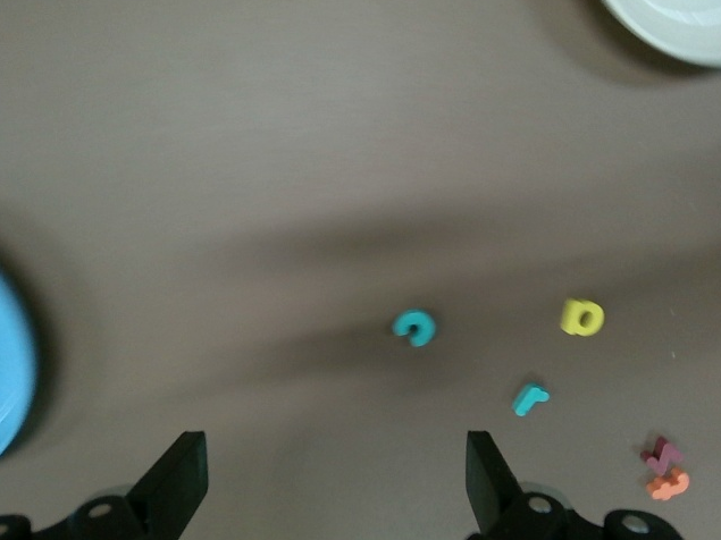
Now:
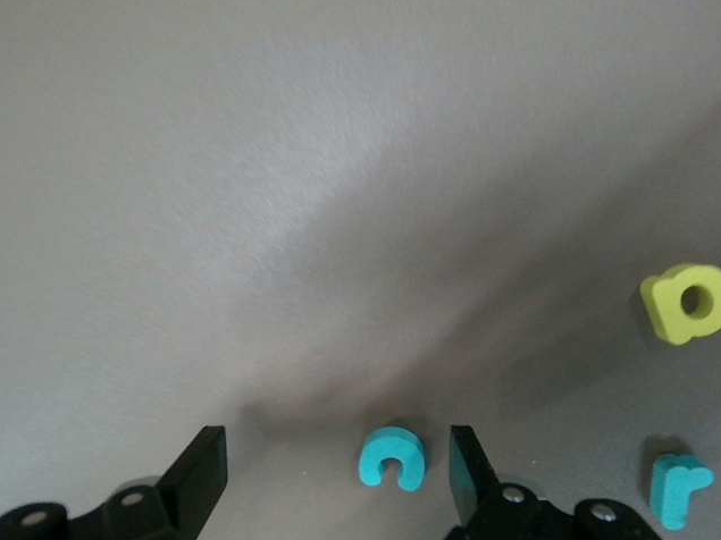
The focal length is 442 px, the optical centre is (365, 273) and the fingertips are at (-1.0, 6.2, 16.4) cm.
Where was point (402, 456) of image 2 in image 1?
[421, 324]
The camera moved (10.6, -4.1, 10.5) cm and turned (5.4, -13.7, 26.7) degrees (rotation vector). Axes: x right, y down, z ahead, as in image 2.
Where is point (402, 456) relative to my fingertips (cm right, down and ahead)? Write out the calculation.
Same point in image 1: (421, 324)
Lens distortion: small
Corrected for the turn = (421, 324) rotated by (-5.4, 13.7, -26.7) degrees = (561, 311)
Parallax in x = 561 - 402 = 159 px
Pixels from centre = 561 - 365 = 196 px
Depth = (focal length · move right - pixels from centre · move ahead) / parallax = (442 · 10.6 - 196 · 10.5) / 159 = (4685.2 - 2058) / 159 = 2627.2 / 159 = 16.5 cm
Right of the camera = (x - centre x) · depth / focal length = (402 - 365) · 16.5 / 442 = 1.4 cm
Down from the camera = (y - centre y) · depth / focal length = (456 - 273) · 16.5 / 442 = 6.8 cm
From the fingertips = (right, down, depth) - fingertips = (1.4, 6.8, 16.5) - (-1.0, 6.2, 16.4) = (2.4, 0.6, 0.1) cm
Would the fingertips close on that exact spot? maybe
